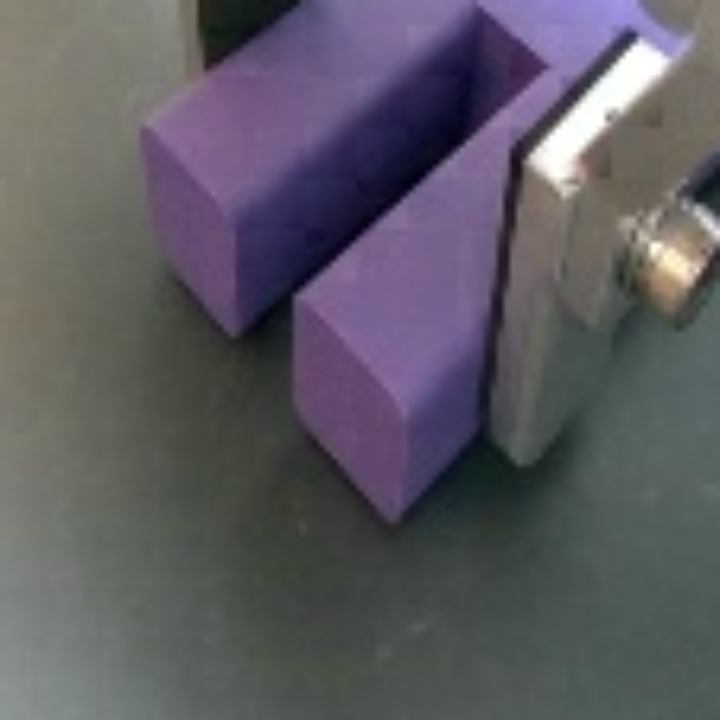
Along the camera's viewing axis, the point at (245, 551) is 13.3 centimeters out.
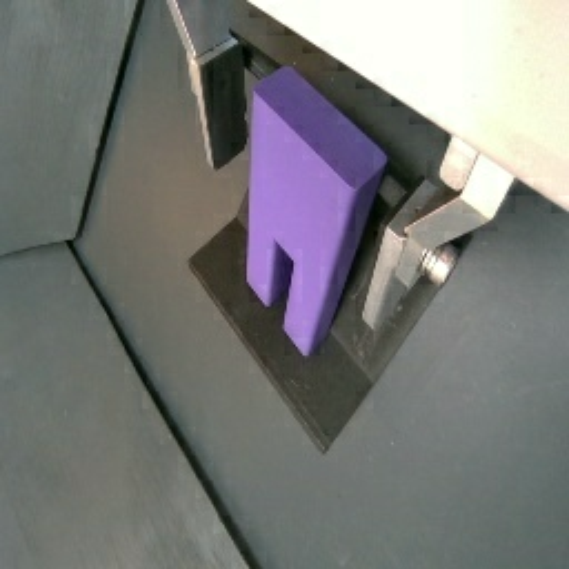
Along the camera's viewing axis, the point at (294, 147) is 12.7 centimeters out.
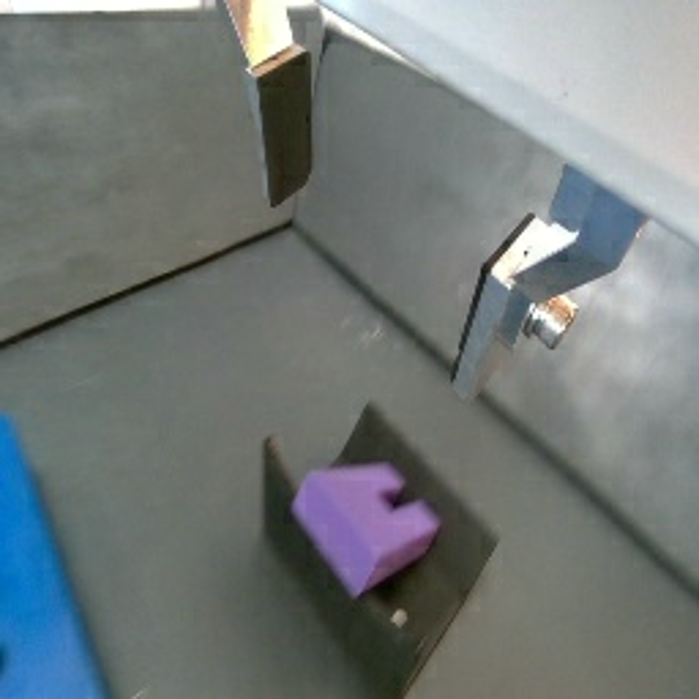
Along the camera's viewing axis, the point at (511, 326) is 11.0 centimeters out.
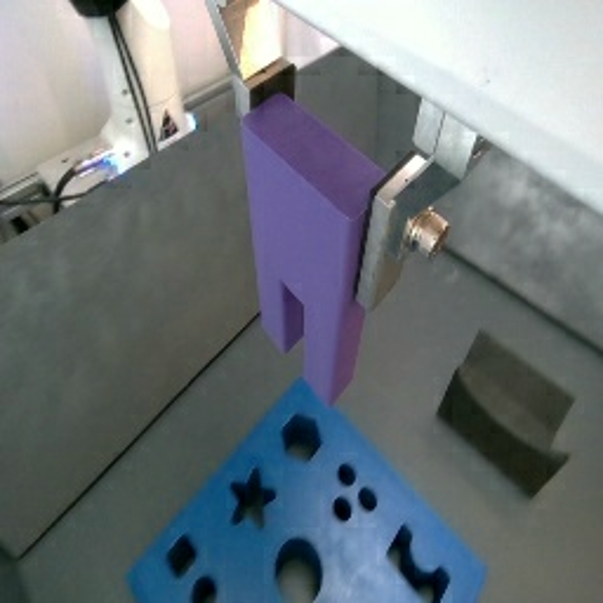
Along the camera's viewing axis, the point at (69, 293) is 39.8 centimeters out.
